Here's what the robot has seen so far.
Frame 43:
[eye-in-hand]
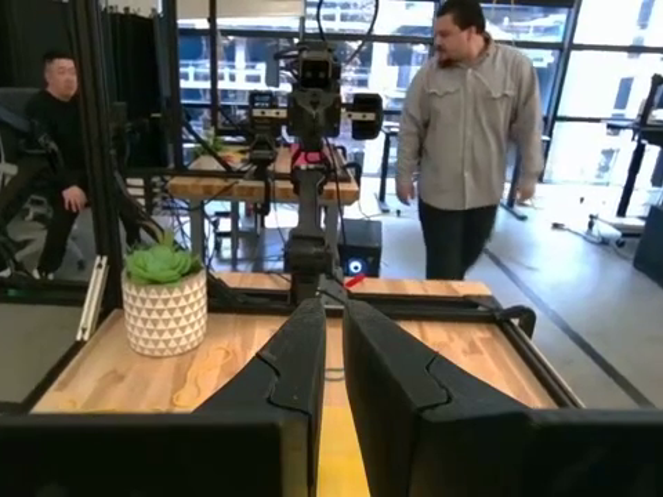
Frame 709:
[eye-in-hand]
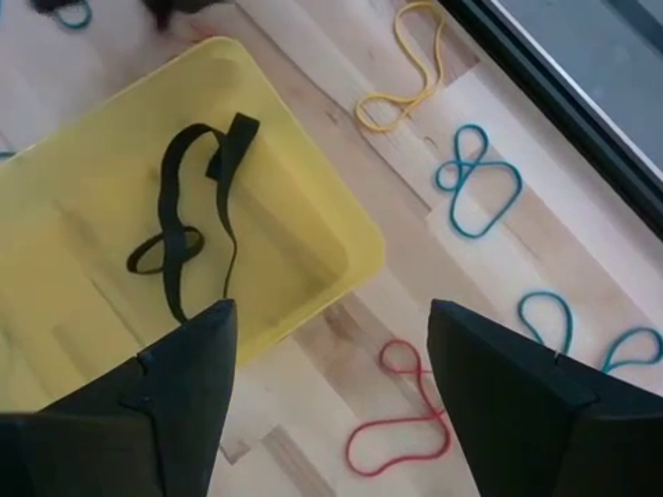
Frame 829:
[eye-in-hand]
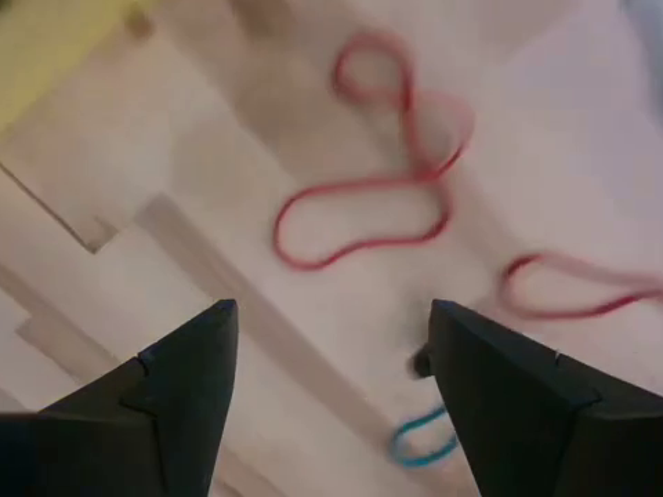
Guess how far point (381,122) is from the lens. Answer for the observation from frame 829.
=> 0.6 feet
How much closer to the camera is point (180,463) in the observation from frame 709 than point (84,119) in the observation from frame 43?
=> 2.0 feet
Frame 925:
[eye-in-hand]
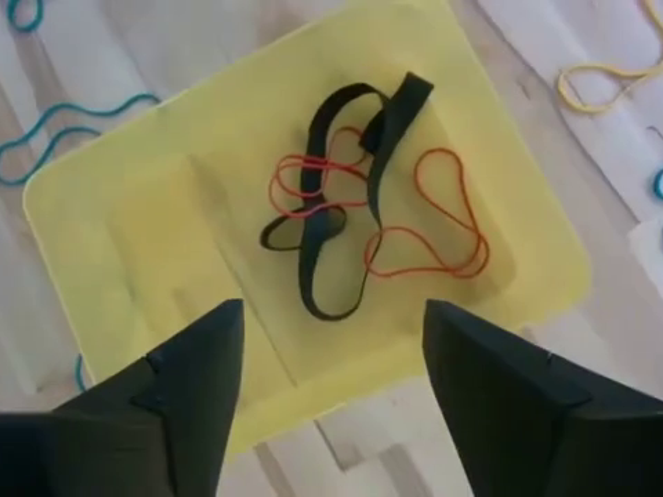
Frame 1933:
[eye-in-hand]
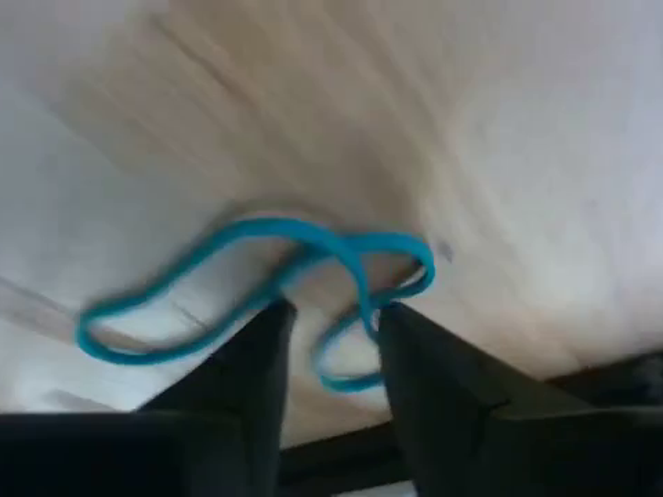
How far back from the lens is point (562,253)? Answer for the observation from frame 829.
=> 0.7 feet
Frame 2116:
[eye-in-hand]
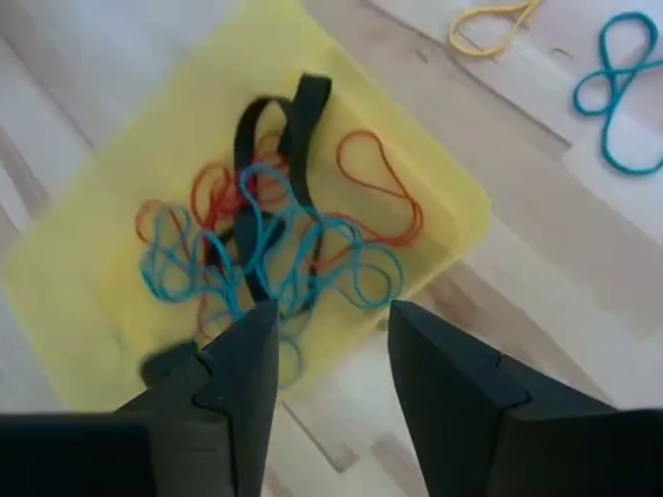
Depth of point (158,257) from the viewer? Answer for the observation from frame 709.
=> 1.0 feet
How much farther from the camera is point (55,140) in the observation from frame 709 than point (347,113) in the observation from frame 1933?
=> 0.7 feet
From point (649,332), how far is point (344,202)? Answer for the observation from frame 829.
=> 0.5 feet
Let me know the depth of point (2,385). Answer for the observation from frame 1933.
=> 0.4 feet
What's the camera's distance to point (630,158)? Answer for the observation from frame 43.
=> 15.2 feet
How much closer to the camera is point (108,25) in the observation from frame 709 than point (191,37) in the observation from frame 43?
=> 10.3 feet
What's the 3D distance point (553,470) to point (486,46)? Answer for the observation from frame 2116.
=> 0.9 feet
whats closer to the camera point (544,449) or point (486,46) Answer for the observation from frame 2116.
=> point (544,449)
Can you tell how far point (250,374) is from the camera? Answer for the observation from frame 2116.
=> 0.2 feet
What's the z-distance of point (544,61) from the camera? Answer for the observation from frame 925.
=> 0.9 feet
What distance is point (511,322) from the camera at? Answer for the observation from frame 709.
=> 1.1 feet
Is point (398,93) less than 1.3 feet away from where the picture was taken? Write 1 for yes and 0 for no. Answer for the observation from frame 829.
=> 1
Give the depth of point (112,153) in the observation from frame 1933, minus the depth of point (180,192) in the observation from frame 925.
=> -0.8 feet
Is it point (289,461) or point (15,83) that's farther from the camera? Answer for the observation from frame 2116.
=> point (15,83)
